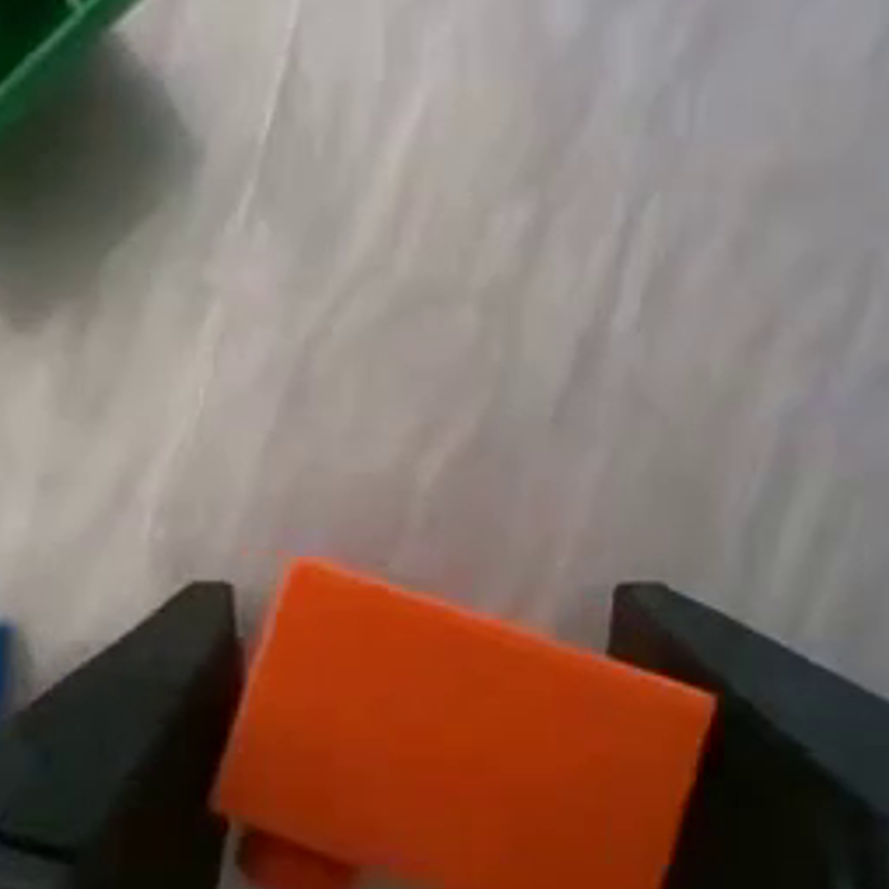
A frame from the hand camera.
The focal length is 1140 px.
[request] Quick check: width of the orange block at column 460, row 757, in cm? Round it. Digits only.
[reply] 2
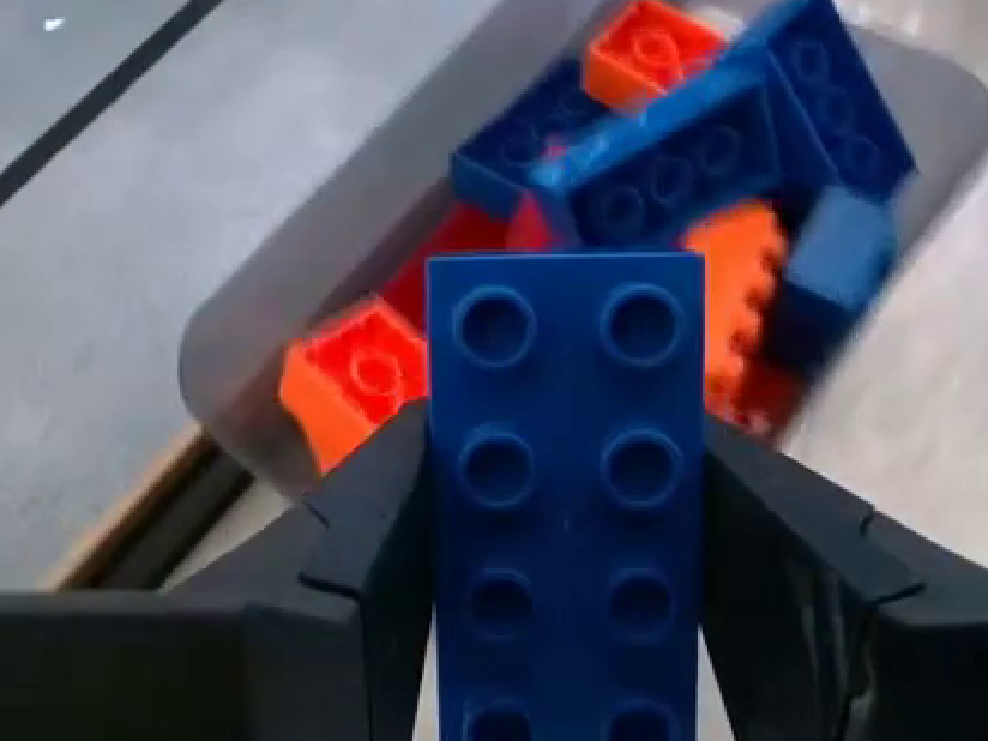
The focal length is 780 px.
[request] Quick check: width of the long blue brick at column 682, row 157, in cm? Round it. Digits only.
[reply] 3
